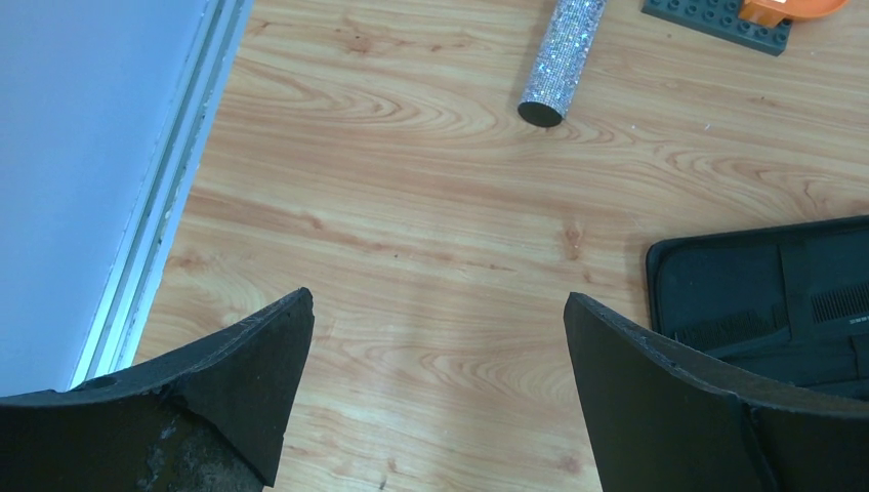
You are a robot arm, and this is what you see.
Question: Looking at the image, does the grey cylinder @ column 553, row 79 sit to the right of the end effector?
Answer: yes

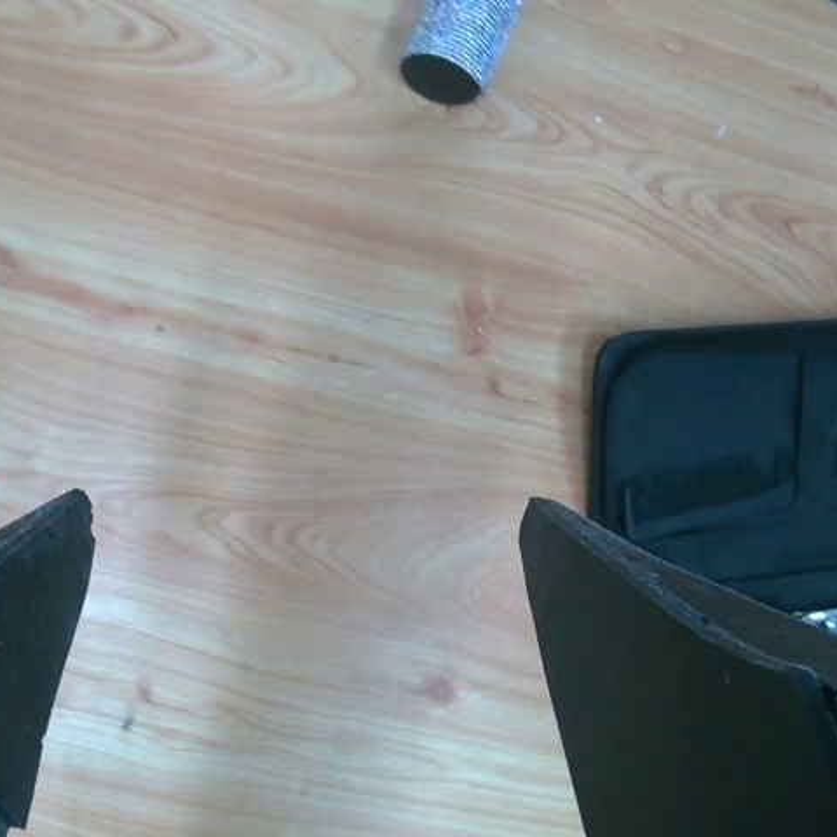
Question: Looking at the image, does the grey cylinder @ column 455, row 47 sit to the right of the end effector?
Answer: yes

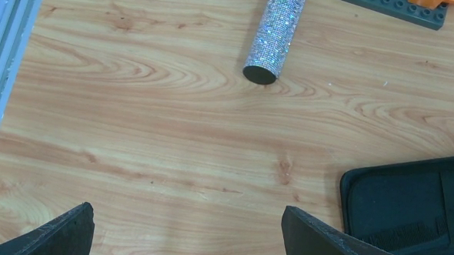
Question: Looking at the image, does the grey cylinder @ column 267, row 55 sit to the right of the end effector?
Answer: yes

